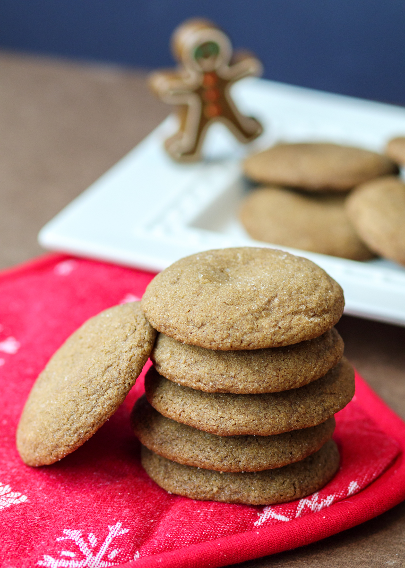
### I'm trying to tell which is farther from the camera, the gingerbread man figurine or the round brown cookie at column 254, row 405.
the gingerbread man figurine

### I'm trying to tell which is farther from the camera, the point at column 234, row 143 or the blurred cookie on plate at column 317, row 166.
the point at column 234, row 143

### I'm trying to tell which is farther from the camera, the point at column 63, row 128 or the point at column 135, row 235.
the point at column 63, row 128

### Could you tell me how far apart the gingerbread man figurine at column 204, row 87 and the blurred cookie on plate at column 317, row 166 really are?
Close to 8.0 cm.

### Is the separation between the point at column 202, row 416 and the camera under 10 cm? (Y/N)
N

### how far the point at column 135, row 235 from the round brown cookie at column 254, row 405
Around 15.9 cm, point to point.

